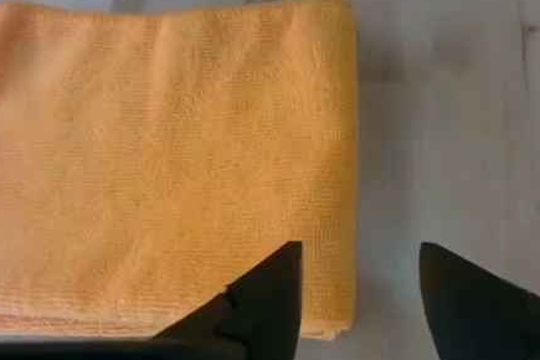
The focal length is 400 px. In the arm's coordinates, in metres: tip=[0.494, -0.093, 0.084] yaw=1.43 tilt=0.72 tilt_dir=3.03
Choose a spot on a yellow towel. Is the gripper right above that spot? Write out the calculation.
Yellow towel: at (145, 148)
Going straight down, the gripper lands at: (355, 284)
Error right in the image ≈ -0.096 m
Error up in the image ≈ 0.064 m
Image right, in the arm's axes = (cos(yaw), sin(yaw)) = (cos(1.43), sin(1.43)) = (0.140, 0.990)
Image up, in the arm's axes = (-sin(yaw), cos(yaw)) = (-0.990, 0.140)
Move = error right × image right + error up × image up = -0.096 × (0.140, 0.990) + 0.064 × (-0.990, 0.140) = (-0.077, -0.086) m
New position = tip + move = (0.494, -0.093) + (-0.077, -0.086) = (0.417, -0.179) m
Distance to move = √((-0.077)² + (-0.086)²) = 0.115 m
Lined up (within 0.02 m)? 0.115 ≥ 0.02, so no
